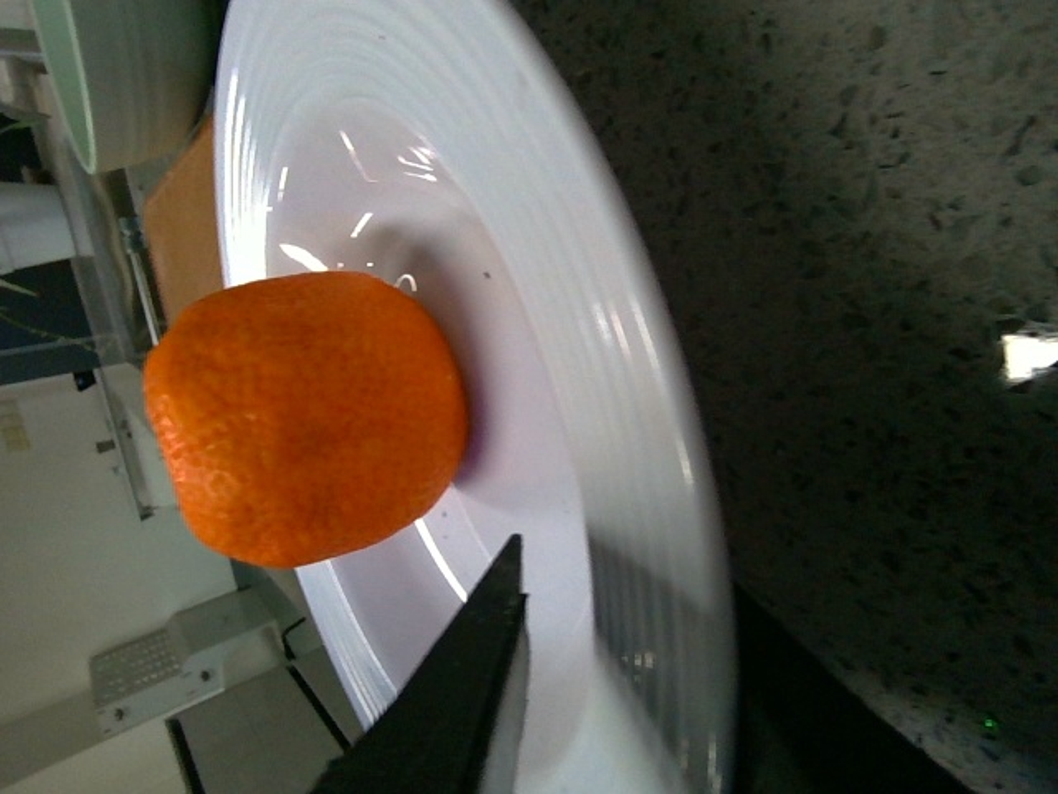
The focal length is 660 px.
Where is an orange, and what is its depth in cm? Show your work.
Position in the image: (306, 401)
Opposite edges: (162, 454), (459, 373)
Apparent span = √((459 − 162)² + (454 − 373)²) = 308 px
True span ≈ 6.2 cm
Distance = focal length × true span ÷ apparent span = 660 × 6.2 ÷ 308 = 13.3 cm
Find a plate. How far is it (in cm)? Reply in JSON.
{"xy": [453, 123], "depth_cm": 8.7}
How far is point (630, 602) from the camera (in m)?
0.080
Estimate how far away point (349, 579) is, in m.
0.214
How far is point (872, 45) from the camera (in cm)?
7.4
